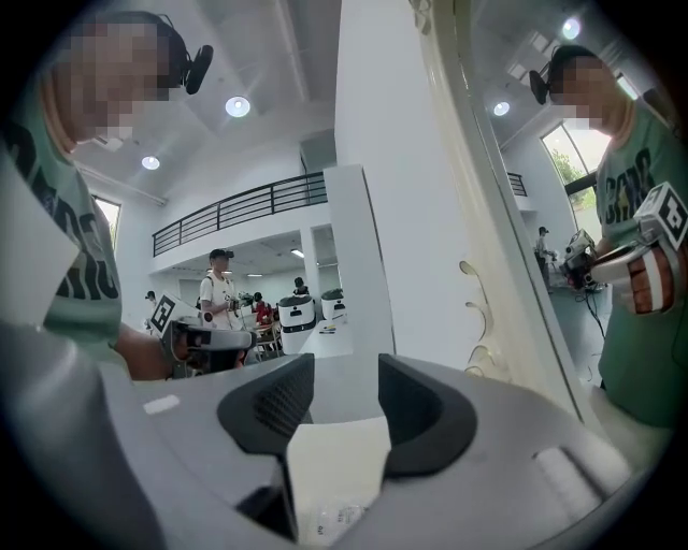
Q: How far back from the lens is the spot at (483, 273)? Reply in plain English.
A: The spot at (483, 273) is at a depth of 0.174 meters.
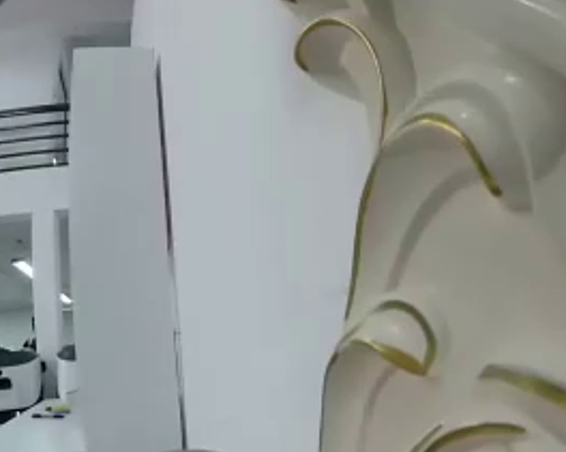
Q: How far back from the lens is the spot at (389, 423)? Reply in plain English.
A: The spot at (389, 423) is at a depth of 0.098 meters.
